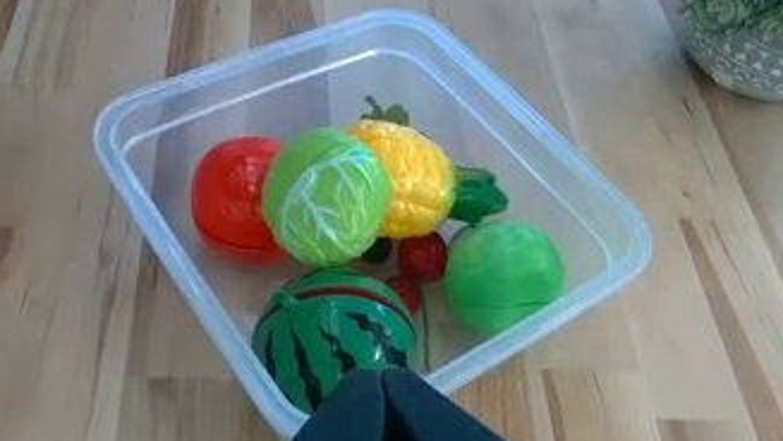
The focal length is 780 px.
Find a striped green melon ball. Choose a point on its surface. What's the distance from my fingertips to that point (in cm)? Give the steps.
Where the fingertips would meet: at (380, 403), depth ≈ 10.9 cm
Striped green melon ball: at (329, 180), depth ≈ 28.4 cm
Forward = object depth - fingertip depth = 28.4 - 10.9 = 17.5 cm
Right of the fingertips ≈ -0.2 cm
Down from the fingertips ≈ -5.1 cm
Distance = sqrt(forward^2 + right^2 + down^2) = sqrt(17.5^2 + (-0.2)^2 + (-5.1)^2) = 18.2 cm
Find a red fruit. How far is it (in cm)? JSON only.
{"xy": [425, 250], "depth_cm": 36.0}
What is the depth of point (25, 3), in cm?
47.3
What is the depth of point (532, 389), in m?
0.348
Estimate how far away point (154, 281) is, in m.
0.361
